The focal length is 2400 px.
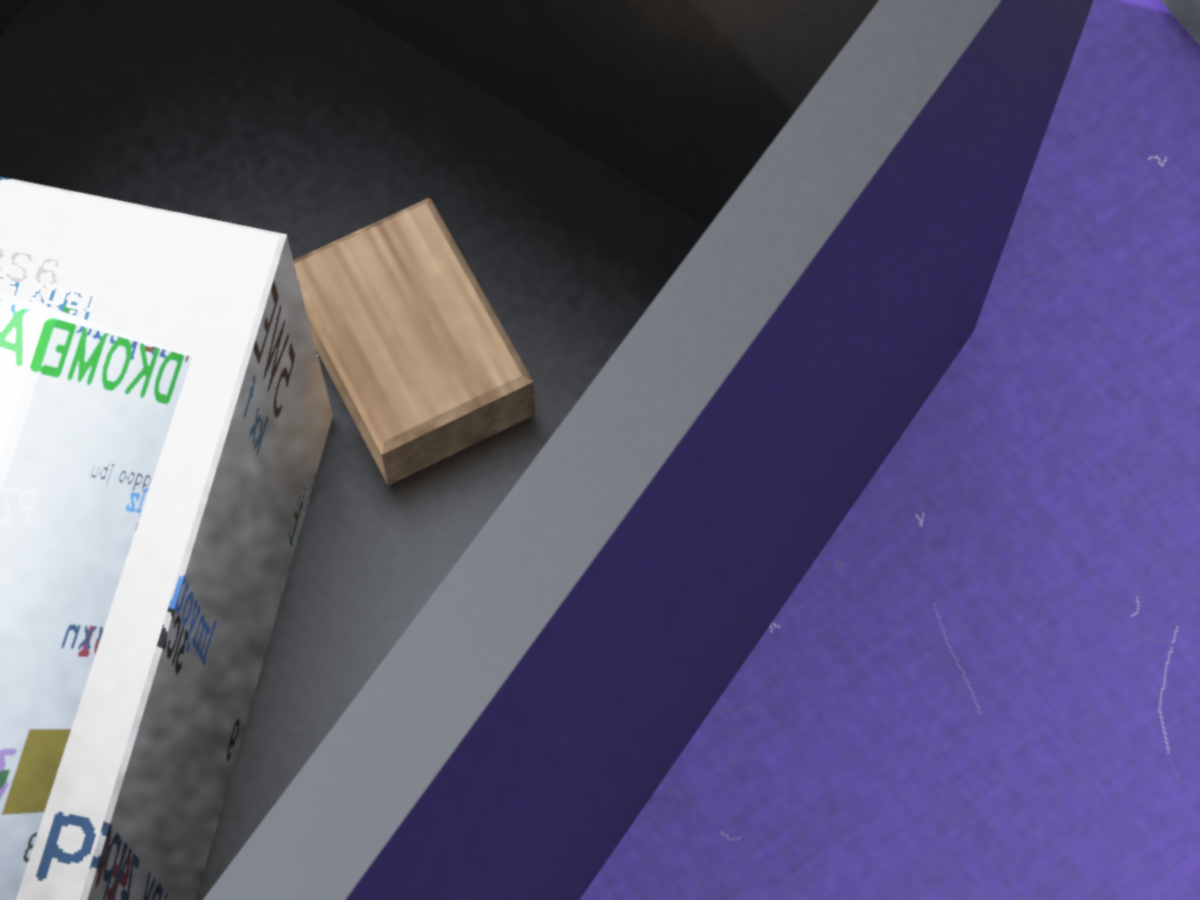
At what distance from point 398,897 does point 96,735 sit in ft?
0.301

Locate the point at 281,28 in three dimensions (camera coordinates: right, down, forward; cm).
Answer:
(-6.2, -8.2, 46.8)

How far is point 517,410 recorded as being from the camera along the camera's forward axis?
0.431 meters

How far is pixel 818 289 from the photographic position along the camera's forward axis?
0.914ft

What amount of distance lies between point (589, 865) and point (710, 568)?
8.6 cm

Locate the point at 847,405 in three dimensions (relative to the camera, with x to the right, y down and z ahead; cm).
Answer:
(3.7, -0.7, 35.5)

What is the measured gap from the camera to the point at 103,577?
26.9 centimetres

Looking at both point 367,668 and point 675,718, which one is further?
point 367,668

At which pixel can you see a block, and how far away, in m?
(412,341), 0.424 m

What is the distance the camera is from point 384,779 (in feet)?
0.797

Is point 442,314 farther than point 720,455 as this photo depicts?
Yes

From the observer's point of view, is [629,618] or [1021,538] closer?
[629,618]

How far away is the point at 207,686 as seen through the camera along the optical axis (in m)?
0.380

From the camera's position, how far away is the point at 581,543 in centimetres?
25.2

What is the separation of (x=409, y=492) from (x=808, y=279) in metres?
0.175

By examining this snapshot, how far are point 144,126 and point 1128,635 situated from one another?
20.7 cm

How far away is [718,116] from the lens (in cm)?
41.3

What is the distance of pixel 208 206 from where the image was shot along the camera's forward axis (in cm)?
45.4
